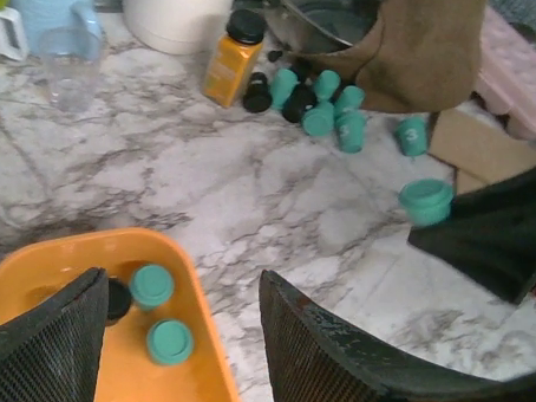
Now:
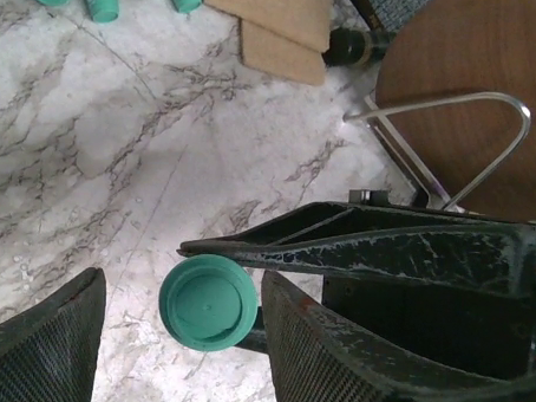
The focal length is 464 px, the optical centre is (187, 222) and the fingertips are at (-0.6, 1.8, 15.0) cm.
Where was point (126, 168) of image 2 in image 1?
[353, 256]
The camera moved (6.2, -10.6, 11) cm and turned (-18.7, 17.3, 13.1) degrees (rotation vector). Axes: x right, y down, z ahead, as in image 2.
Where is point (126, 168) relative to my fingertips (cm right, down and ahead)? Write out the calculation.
In image 1: (353, 256)
Lens distortion: small
With the camera's turn undone = (353, 256) rotated by (18.7, -17.3, -13.1) degrees = (196, 82)
Shift in y = 82 - 168 = -86 px
Pixels from centre = 82 - 222 = -140 px
Depth = (focal length · move down - pixels from centre · move ahead) / shift = (464 · (-10.6) - (-140) · 11) / (-86) = (-4918.4 - (-1540)) / (-86) = -3378.4 / (-86) = 39.3 cm
Right of the camera = (x - centre x) · depth / focal length = (126 - 187) · 39.3 / 464 = -5.2 cm
Down from the camera = (y - centre y) · depth / focal length = (168 - 222) · 39.3 / 464 = -4.6 cm
From the fingertips = (right, down, depth) - fingertips = (-5.2, -4.6, 39.3) - (-0.6, 1.8, 15.0) = (-4.6, -6.4, 24.3) cm
Between the fingers? no
